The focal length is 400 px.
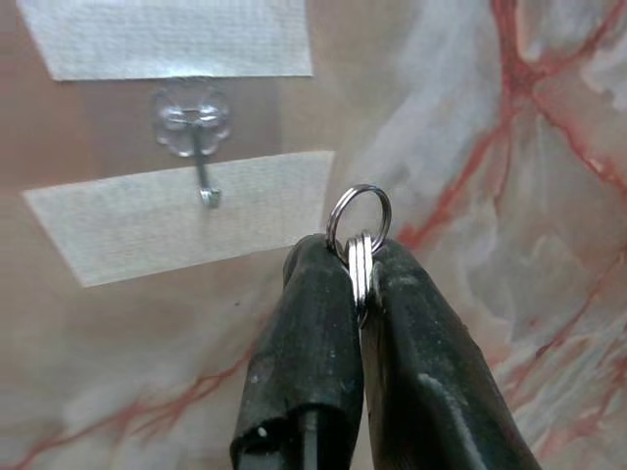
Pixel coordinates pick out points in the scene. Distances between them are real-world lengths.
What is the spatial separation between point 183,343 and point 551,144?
179 millimetres

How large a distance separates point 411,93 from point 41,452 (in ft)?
0.617

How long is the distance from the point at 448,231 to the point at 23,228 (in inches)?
6.17

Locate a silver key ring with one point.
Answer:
(360,218)

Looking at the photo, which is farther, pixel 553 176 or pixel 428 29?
pixel 553 176

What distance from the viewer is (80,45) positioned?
0.100 m

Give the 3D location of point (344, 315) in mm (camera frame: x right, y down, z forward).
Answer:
(5, 14, 66)

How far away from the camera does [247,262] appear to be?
0.473 feet

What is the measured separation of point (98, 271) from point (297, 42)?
95 millimetres

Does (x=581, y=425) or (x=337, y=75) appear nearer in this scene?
(x=337, y=75)

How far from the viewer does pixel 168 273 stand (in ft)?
0.440

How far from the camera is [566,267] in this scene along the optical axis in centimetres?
22.0

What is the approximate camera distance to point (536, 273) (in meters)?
0.212

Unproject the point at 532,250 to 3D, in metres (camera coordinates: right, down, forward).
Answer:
(0.114, 0.010, 0.202)

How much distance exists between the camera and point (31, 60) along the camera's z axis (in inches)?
3.83

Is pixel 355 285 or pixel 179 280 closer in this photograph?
pixel 355 285

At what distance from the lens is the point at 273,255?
0.147 metres

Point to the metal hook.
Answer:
(198, 137)

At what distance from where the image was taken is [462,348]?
0.204 feet
